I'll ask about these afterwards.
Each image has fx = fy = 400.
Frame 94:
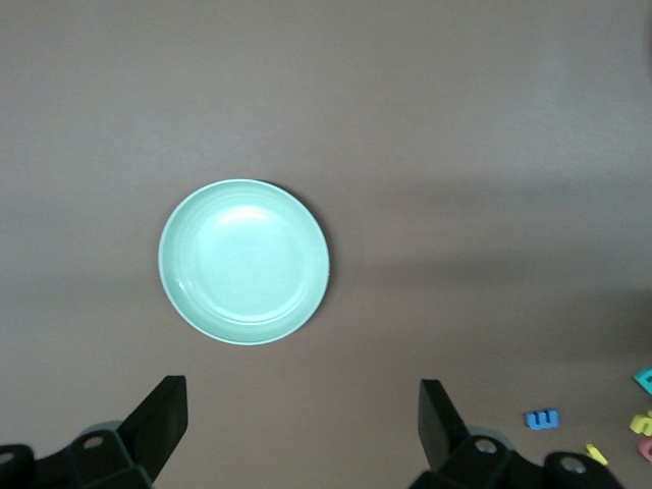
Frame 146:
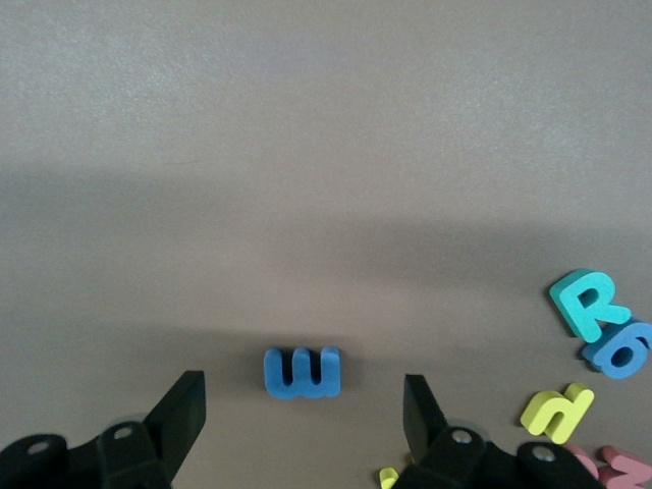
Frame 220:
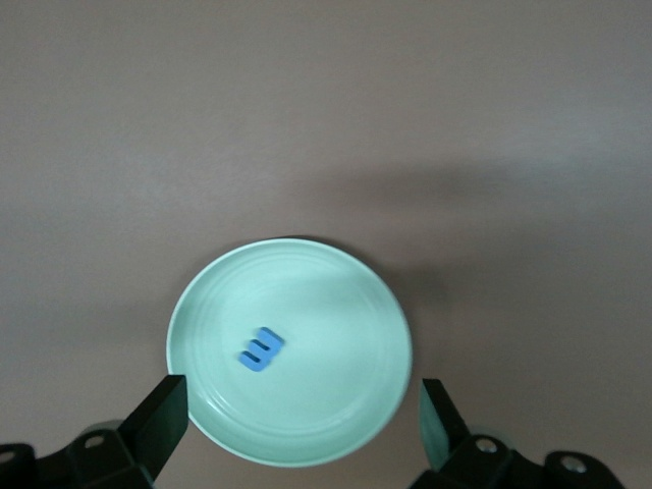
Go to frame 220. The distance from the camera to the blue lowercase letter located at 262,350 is 339 mm.
